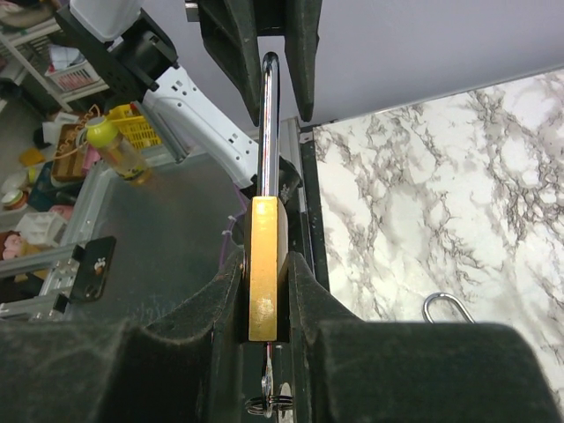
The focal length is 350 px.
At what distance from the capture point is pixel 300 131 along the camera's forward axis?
2.655 feet

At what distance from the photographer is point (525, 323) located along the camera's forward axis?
448 millimetres

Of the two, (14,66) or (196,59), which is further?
(14,66)

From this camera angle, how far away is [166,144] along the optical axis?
81.6cm

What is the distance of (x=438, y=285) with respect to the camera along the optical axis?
50.9 centimetres

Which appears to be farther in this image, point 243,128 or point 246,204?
point 243,128

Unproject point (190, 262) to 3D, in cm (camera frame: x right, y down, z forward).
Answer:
(-17.9, 9.3, 66.3)

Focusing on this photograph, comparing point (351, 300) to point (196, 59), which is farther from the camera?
point (196, 59)

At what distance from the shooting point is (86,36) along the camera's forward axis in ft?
1.317

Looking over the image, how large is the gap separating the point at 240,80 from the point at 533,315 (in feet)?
1.595

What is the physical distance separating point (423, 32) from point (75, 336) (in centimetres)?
78.7

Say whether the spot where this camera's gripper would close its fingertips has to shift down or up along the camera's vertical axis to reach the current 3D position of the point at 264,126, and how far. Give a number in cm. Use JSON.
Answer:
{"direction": "up", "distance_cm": 5.6}

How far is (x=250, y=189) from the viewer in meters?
0.542

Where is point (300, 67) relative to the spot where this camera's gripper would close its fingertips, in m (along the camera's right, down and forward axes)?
(0.014, -0.091, 0.019)

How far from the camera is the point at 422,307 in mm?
497

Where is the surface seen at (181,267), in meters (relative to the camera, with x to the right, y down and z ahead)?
(-0.198, 0.103, 0.662)

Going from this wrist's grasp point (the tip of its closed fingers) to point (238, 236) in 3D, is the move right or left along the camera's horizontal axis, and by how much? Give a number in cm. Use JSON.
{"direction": "left", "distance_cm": 8.2}

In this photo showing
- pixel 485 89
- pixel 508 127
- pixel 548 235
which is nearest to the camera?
pixel 548 235

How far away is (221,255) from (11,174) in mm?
2328

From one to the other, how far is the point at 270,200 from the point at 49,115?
2.851m

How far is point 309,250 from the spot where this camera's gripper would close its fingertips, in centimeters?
45.9

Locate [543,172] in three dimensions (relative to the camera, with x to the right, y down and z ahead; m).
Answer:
(0.427, -0.068, 0.564)

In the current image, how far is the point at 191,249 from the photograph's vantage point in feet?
2.229

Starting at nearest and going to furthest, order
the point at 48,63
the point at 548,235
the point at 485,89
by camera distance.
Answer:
the point at 548,235, the point at 485,89, the point at 48,63

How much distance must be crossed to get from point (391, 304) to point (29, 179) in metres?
2.465

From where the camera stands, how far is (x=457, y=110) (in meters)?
0.694

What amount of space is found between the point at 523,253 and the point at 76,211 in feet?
3.086
